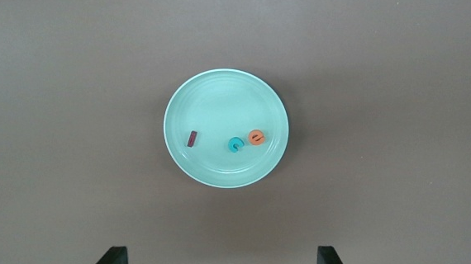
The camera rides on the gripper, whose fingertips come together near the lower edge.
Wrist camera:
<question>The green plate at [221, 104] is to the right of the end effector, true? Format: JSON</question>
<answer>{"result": false}</answer>
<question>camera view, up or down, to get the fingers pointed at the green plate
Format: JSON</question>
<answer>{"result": "up"}</answer>
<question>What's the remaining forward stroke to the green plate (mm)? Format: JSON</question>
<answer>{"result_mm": 356}</answer>
